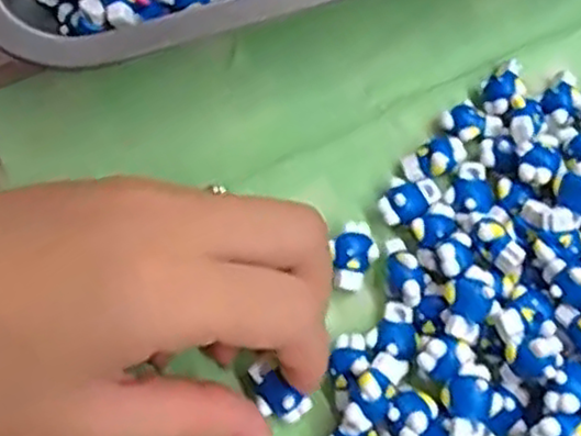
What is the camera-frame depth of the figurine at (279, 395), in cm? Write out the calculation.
Opposite edges: (248, 367), (300, 419)
Real size parallel to the image plane: about 2.2 cm
Size in the image = sqrt((300 - 248)^2 + (419 - 367)^2) = 74 px
Focal length: about 750 px
Distance = focal length * real size / size in the image = 750 * 2.2 / 74 = 22.3 cm
